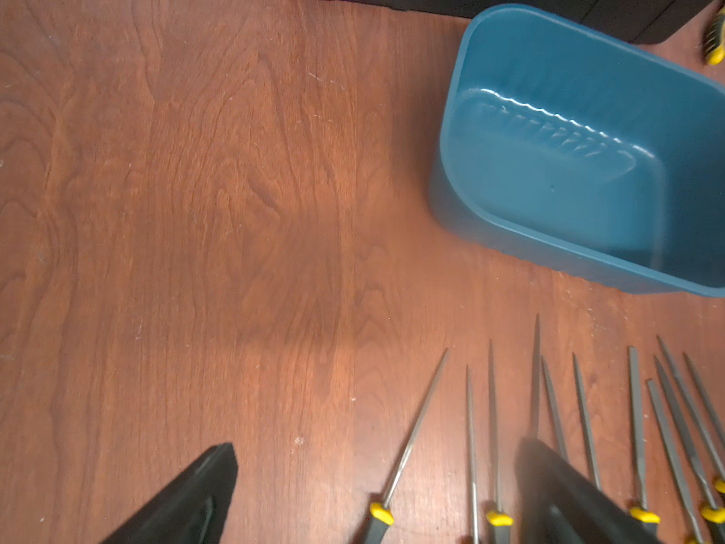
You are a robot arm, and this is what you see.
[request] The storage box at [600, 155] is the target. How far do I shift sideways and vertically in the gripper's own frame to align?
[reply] 20.7 cm to the right and 5.4 cm up
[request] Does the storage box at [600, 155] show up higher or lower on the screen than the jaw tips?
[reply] higher
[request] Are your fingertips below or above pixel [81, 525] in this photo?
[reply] above
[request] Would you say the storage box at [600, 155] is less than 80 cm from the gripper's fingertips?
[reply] yes
